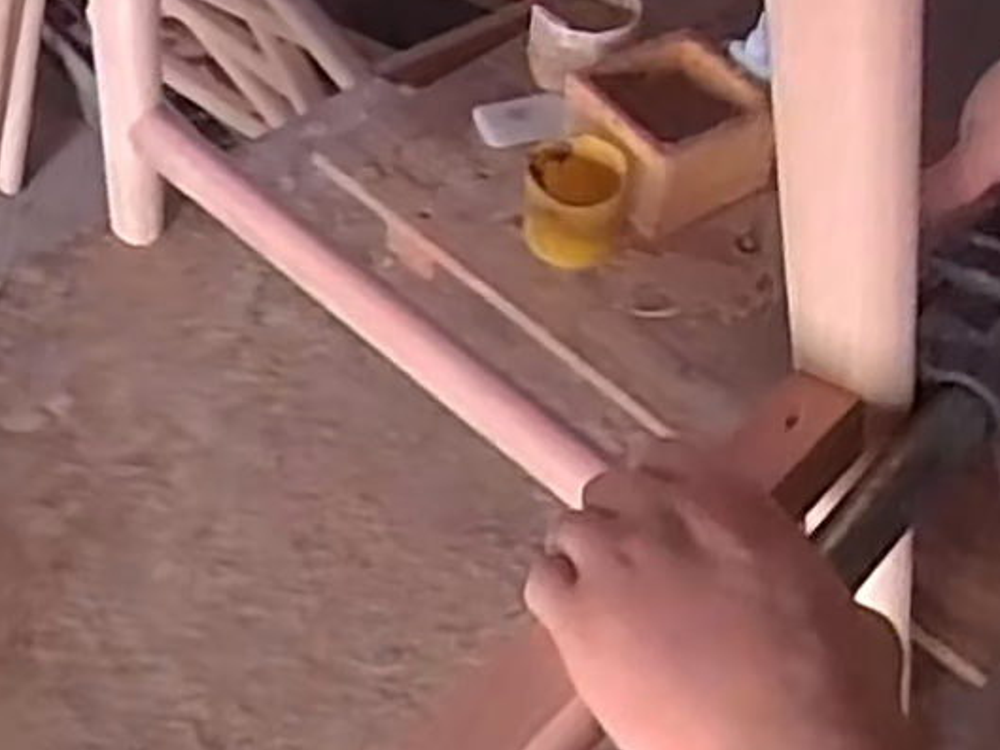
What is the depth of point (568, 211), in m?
0.907
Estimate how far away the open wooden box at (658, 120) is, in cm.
97.4
